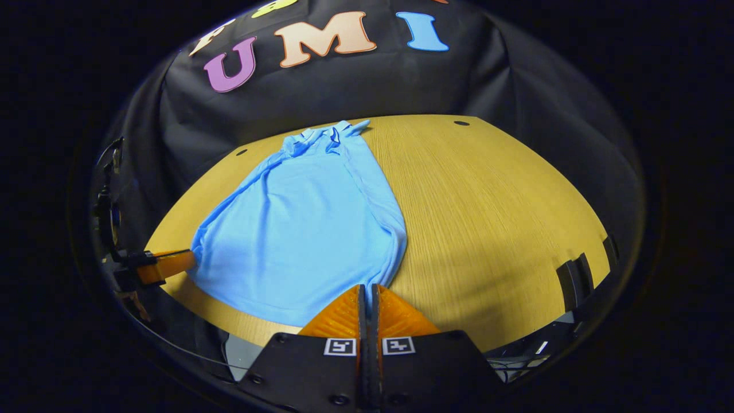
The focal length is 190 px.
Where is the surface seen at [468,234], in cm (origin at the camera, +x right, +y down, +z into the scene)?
(12.0, 3.1, 19.3)

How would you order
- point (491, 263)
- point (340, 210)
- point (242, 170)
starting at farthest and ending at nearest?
point (242, 170) → point (340, 210) → point (491, 263)

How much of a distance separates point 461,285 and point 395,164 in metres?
0.26

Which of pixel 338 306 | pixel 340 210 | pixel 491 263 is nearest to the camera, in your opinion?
pixel 338 306

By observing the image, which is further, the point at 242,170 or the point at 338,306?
the point at 242,170

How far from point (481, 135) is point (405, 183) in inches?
14.10

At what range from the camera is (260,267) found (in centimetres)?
19.2

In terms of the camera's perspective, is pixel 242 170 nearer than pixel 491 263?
No

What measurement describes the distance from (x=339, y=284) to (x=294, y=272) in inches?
2.26

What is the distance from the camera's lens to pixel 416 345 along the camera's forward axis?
0.06 metres

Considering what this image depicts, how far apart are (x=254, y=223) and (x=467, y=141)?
1.632ft

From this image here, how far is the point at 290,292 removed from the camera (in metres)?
0.17

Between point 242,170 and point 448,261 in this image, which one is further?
point 242,170

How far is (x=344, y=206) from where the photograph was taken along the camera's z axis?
0.26 metres

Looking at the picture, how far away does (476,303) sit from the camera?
0.13m

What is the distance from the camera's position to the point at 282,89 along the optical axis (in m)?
0.50

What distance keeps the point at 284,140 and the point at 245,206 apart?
0.35 meters

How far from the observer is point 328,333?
77 mm

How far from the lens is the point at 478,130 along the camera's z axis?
1.448ft

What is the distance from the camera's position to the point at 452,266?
16.8 cm

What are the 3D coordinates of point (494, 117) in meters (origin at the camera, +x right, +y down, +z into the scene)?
(0.597, -0.498, 0.595)

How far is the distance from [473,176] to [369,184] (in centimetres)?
17.9

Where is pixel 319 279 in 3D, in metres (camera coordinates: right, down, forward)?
(-0.051, 0.082, 0.177)
